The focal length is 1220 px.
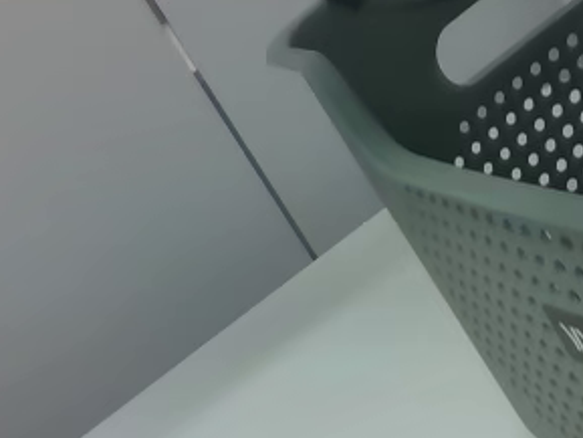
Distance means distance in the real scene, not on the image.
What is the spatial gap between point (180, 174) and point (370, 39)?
40.6 cm

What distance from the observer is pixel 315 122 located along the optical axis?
2.889 feet

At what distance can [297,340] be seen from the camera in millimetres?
703

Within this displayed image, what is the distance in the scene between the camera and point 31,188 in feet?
2.771

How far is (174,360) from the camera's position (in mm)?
897

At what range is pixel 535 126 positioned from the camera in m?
0.512

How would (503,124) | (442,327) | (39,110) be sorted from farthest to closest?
(39,110) → (442,327) → (503,124)

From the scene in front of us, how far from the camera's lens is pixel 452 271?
427 millimetres

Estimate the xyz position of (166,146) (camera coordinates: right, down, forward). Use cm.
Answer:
(-8.6, -5.0, 85.9)

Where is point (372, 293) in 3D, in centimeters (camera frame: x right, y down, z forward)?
(4.6, 4.3, 70.0)

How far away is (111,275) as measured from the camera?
34.35 inches

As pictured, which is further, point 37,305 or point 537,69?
point 37,305

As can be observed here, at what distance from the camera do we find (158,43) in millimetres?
841

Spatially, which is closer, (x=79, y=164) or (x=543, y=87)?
(x=543, y=87)

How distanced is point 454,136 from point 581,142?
0.061 metres

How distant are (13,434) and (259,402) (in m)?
0.294

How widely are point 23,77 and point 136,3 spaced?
0.292 feet

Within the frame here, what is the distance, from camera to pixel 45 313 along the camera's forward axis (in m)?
0.868

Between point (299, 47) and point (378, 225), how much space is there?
0.339 m

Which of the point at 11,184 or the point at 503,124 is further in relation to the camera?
the point at 11,184

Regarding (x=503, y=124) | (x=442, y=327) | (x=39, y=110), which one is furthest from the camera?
(x=39, y=110)

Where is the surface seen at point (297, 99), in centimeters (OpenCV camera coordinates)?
(0.4, -8.4, 87.4)

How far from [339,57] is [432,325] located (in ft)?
0.667
